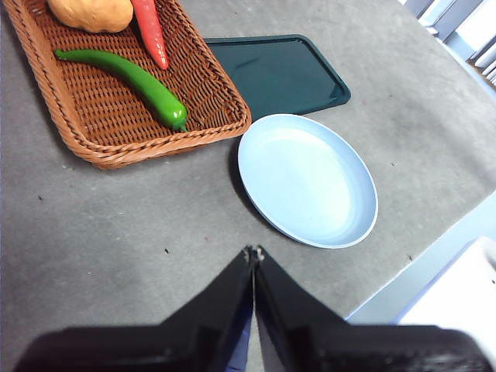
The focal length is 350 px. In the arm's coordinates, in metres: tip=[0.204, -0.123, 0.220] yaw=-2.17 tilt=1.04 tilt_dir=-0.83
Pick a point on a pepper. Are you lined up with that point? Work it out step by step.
Pepper: pixel (132, 75)
Going straight down, the gripper lands at: (163, 364)
Error right in the image ≈ -0.083 m
Error up in the image ≈ 0.276 m
Image right, in the arm's axes = (cos(yaw), sin(yaw)) = (cos(-2.17), sin(-2.17)) = (-0.564, -0.826)
Image up, in the arm's axes = (-sin(yaw), cos(yaw)) = (0.826, -0.564)
Move = error right × image right + error up × image up = -0.083 × (-0.564, -0.826) + 0.276 × (0.826, -0.564) = (0.275, -0.087) m
Target = tip + move = (0.204, -0.123) + (0.275, -0.087) = (0.479, -0.210) m
Length of the move = √(0.275² + (-0.087)²) = 0.288 m
Lined up (within 0.02 m)? 0.288 ≥ 0.02, so no
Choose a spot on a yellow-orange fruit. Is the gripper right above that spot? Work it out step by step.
Yellow-orange fruit: pixel (91, 12)
Going straight down, the gripper lands at: (163, 364)
Error right in the image ≈ -0.142 m
Error up in the image ≈ 0.343 m
Image right, in the arm's axes = (cos(yaw), sin(yaw)) = (cos(-2.17), sin(-2.17)) = (-0.564, -0.826)
Image up, in the arm's axes = (-sin(yaw), cos(yaw)) = (0.826, -0.564)
Move = error right × image right + error up × image up = -0.142 × (-0.564, -0.826) + 0.343 × (0.826, -0.564) = (0.363, -0.076) m
Target = tip + move = (0.204, -0.123) + (0.363, -0.076) = (0.567, -0.199) m
Length of the move = √(0.363² + (-0.076)²) = 0.371 m
Lined up (within 0.02 m)? 0.371 ≥ 0.02, so no
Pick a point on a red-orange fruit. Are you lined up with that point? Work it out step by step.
Red-orange fruit: pixel (151, 32)
Going straight down, the gripper lands at: (163, 364)
Error right in the image ≈ -0.077 m
Error up in the image ≈ 0.359 m
Image right, in the arm's axes = (cos(yaw), sin(yaw)) = (cos(-2.17), sin(-2.17)) = (-0.564, -0.826)
Image up, in the arm's axes = (-sin(yaw), cos(yaw)) = (0.826, -0.564)
Move = error right × image right + error up × image up = -0.077 × (-0.564, -0.826) + 0.359 × (0.826, -0.564) = (0.340, -0.139) m
Target = tip + move = (0.204, -0.123) + (0.340, -0.139) = (0.544, -0.262) m
Length of the move = √(0.340² + (-0.139)²) = 0.367 m
Lined up (within 0.02 m)? 0.367 ≥ 0.02, so no
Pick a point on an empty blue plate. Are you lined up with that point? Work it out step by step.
Empty blue plate: pixel (306, 178)
Going straight down, the gripper lands at: (163, 364)
Error right in the image ≈ 0.153 m
Error up in the image ≈ 0.232 m
Image right, in the arm's axes = (cos(yaw), sin(yaw)) = (cos(-2.17), sin(-2.17)) = (-0.564, -0.826)
Image up, in the arm's axes = (-sin(yaw), cos(yaw)) = (0.826, -0.564)
Move = error right × image right + error up × image up = 0.153 × (-0.564, -0.826) + 0.232 × (0.826, -0.564) = (0.105, -0.257) m
Target = tip + move = (0.204, -0.123) + (0.105, -0.257) = (0.309, -0.380) m
Length of the move = √(0.105² + (-0.257)²) = 0.278 m
Lined up (within 0.02 m)? 0.278 ≥ 0.02, so no
